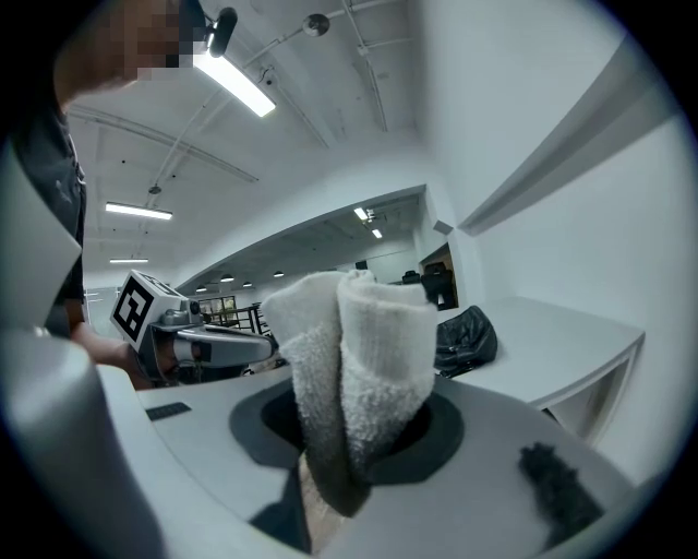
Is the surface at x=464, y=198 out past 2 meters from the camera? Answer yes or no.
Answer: no
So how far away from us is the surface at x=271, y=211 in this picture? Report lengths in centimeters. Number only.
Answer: 260.7
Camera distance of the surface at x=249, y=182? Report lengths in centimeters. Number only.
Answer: 271.2
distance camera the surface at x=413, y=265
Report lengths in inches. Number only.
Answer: 213.1
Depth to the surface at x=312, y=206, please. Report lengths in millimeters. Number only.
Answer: 2330
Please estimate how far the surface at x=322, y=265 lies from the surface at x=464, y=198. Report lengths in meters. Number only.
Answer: 4.950
